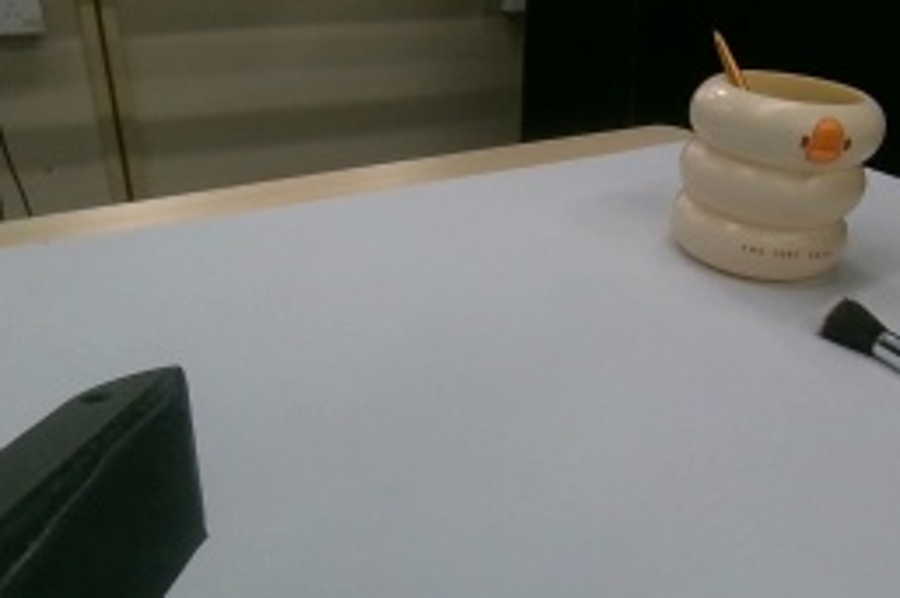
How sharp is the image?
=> Slightly blurry and grainy
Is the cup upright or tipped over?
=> The cup is standing upright.
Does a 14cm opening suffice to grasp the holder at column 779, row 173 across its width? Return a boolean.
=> True
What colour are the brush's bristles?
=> Black
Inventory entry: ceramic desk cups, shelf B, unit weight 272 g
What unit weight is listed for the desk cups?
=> 272 g
